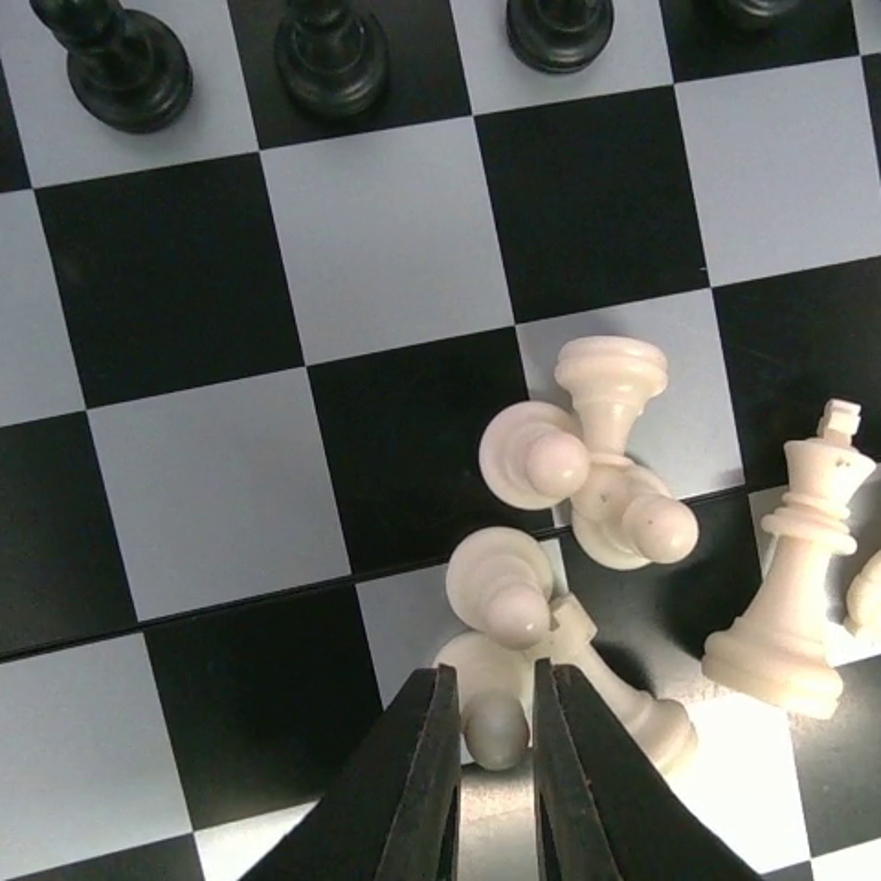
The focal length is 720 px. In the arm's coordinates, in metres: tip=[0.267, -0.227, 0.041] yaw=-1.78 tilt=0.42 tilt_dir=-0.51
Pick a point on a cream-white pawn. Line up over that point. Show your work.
Cream-white pawn: at (496, 678)
Spot straight below the gripper: (498, 708)
Error right in the image: about 0.001 m
Error up in the image: about 0.001 m
Image right, in the arm's axes = (cos(yaw), sin(yaw)) = (cos(-1.78), sin(-1.78)) = (-0.208, -0.978)
Image up, in the arm's axes = (-sin(yaw), cos(yaw)) = (0.978, -0.208)
Move = error right * image right + error up * image up = 0.001 * (-0.208, -0.978) + 0.001 * (0.978, -0.208) = (0.001, -0.001) m
Target = tip + move = (0.267, -0.227) + (0.001, -0.001) = (0.268, -0.228) m
Length of the move = sqrt(0.001^2 + (-0.001)^2) = 0.001 m
Lined up to begin with (within 0.02 m)? 0.001 < 0.02, so yes
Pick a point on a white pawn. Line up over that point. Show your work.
White pawn: at (500, 579)
Spot straight below the gripper: (498, 708)
Error right in the image: about 0.001 m
Error up in the image: about 0.016 m
Image right, in the arm's axes = (cos(yaw), sin(yaw)) = (cos(-1.78), sin(-1.78)) = (-0.208, -0.978)
Image up, in the arm's axes = (-sin(yaw), cos(yaw)) = (0.978, -0.208)
Move = error right * image right + error up * image up = 0.001 * (-0.208, -0.978) + 0.016 * (0.978, -0.208) = (0.015, -0.004) m
Target = tip + move = (0.267, -0.227) + (0.015, -0.004) = (0.282, -0.231) m
Length of the move = sqrt(0.015^2 + (-0.004)^2) = 0.016 m
Lined up to begin with (within 0.02 m)? 0.016 < 0.02, so yes
